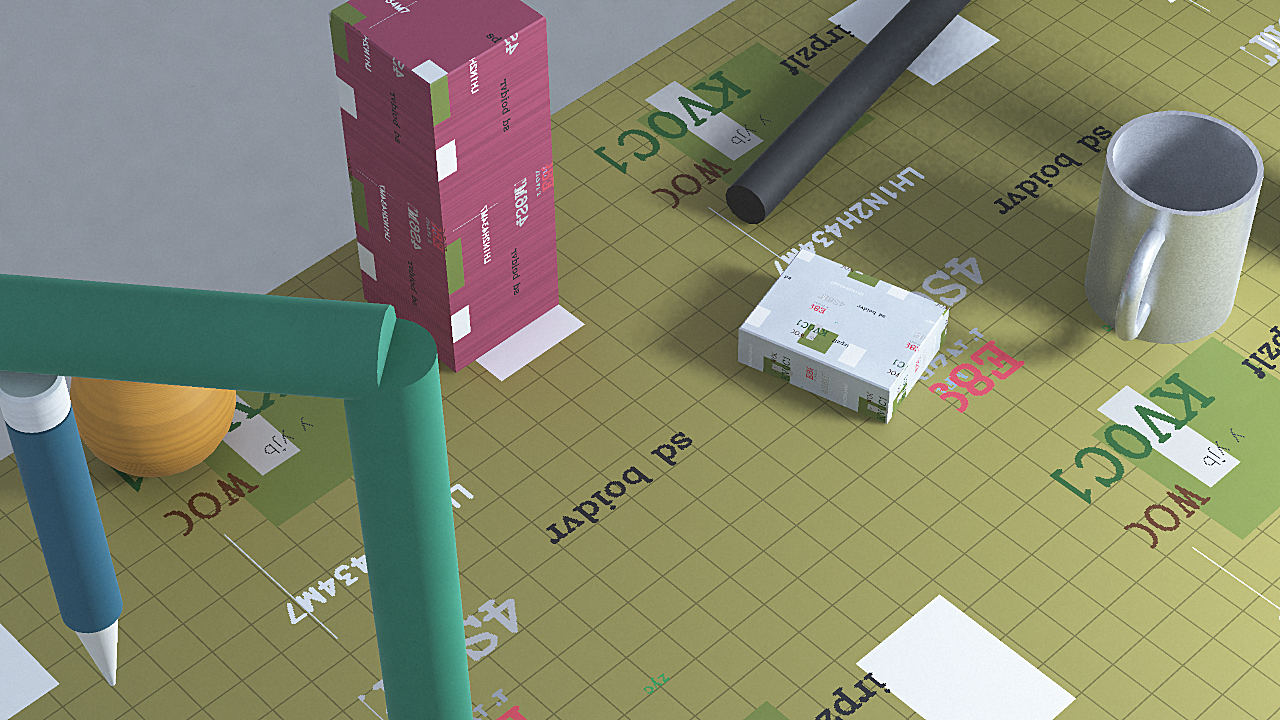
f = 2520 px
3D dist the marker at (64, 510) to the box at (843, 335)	0.62 metres
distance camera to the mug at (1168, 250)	1.21 metres
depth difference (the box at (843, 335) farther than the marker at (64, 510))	0.56 metres
